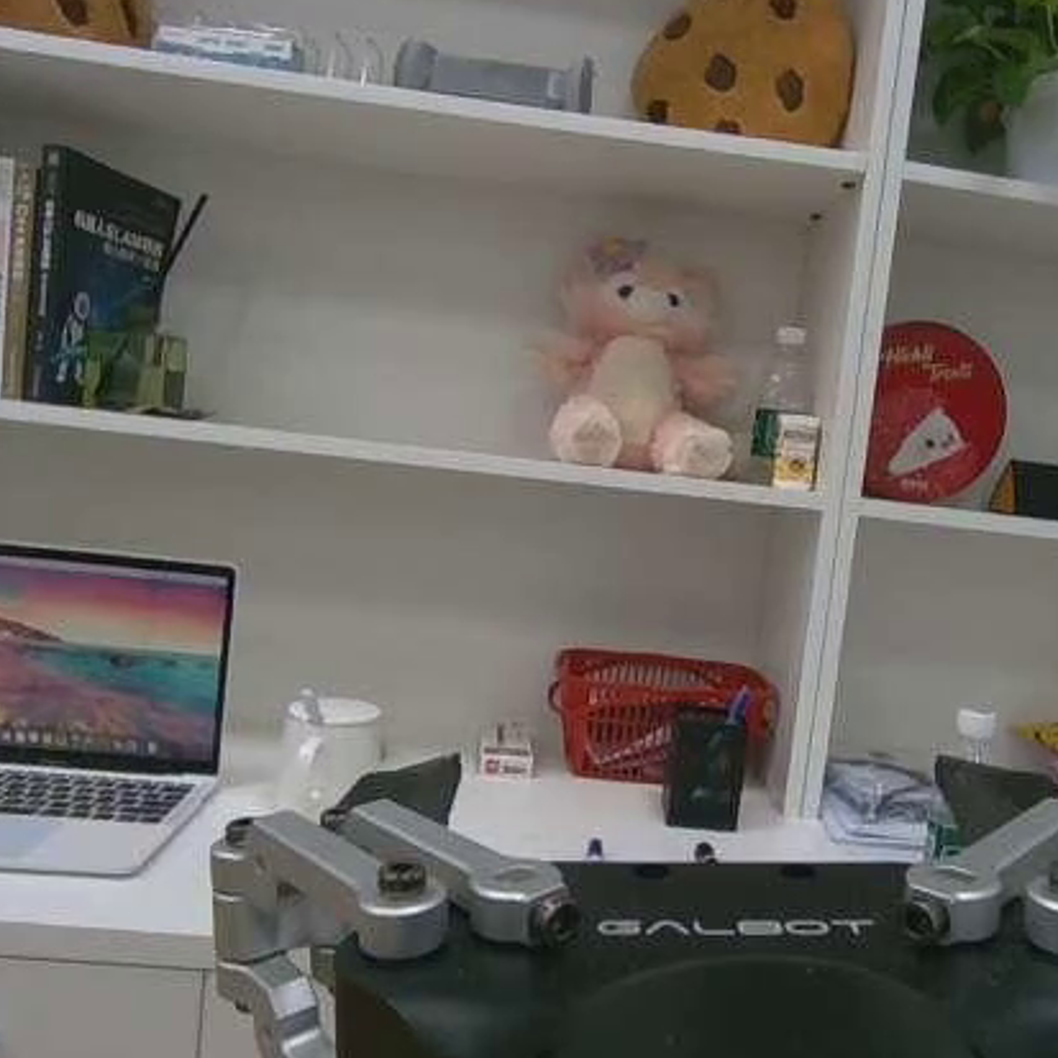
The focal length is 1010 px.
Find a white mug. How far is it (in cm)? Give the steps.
Pixel: (326, 749)
Edge pixels: (282, 749), (381, 763)
Apparent span = √((381 - 282)² + (763 - 749)²) = 100 px
Physical span ≈ 9.0 cm
Depth = focal length · physical span / apparent span = 1010 · 9.0 / 100 = 90.9 cm
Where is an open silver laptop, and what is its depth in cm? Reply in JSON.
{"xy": [49, 680], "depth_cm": 93.5}
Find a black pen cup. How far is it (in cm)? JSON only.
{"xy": [708, 769], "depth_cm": 100.8}
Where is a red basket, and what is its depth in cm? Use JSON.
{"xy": [659, 705], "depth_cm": 111.1}
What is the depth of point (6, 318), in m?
1.007
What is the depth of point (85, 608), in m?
0.935
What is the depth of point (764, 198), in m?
1.147
